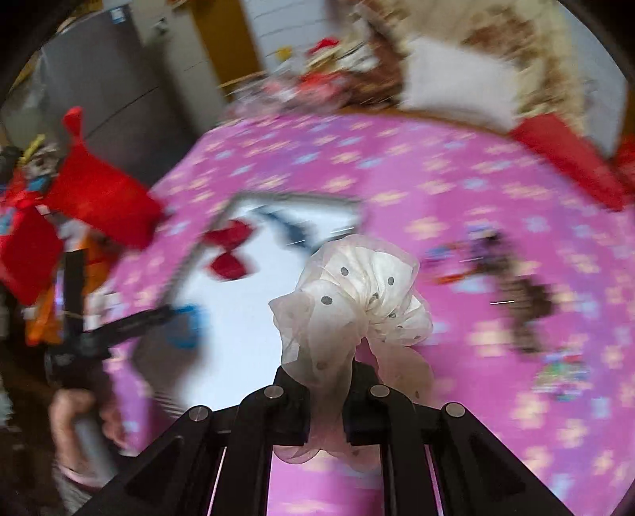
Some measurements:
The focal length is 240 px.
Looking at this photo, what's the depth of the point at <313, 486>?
The camera is 172mm from the point at <313, 486>.
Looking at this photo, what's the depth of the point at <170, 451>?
The camera is 46mm from the point at <170, 451>.
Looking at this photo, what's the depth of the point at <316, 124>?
The camera is 576mm from the point at <316, 124>.
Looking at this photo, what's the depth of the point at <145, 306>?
The camera is 334mm from the point at <145, 306>.
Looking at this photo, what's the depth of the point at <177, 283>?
The camera is 321mm from the point at <177, 283>.
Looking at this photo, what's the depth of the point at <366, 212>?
The camera is 345mm from the point at <366, 212>.
